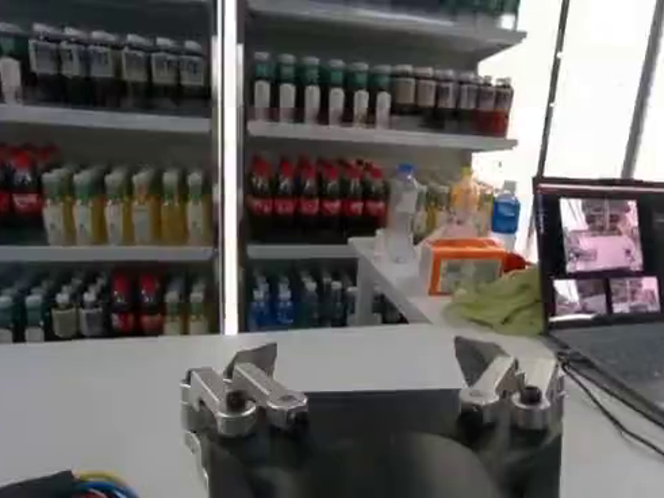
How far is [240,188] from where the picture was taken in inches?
47.70

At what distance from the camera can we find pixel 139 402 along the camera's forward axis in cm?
46.4

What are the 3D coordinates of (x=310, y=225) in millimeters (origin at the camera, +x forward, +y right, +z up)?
(1391, -64, 72)

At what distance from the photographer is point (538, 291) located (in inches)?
27.06

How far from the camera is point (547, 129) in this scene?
4.475ft

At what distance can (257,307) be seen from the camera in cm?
138.0

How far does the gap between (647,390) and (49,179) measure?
4.534ft

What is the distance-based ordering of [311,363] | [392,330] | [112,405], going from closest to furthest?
[112,405]
[311,363]
[392,330]

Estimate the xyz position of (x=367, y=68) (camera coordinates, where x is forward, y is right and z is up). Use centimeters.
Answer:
(134.0, 10.7, 53.8)

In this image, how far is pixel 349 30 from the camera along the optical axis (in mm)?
1422

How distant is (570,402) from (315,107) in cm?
107.7

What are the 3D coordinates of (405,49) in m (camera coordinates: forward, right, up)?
(1.593, 0.263, 0.711)

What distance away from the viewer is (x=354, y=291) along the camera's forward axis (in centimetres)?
144.8

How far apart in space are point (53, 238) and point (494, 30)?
1.441 meters

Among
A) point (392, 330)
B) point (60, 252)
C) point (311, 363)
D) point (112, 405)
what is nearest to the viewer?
point (112, 405)

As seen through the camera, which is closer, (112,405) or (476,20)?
(112,405)

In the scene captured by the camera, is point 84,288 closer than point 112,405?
No

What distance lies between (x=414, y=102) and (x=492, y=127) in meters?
0.302

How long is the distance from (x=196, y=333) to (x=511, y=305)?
0.985 metres

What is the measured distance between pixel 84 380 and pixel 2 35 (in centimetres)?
109.2

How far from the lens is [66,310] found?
1287 mm

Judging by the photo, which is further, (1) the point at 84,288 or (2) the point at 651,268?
(1) the point at 84,288

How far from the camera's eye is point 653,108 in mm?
2176
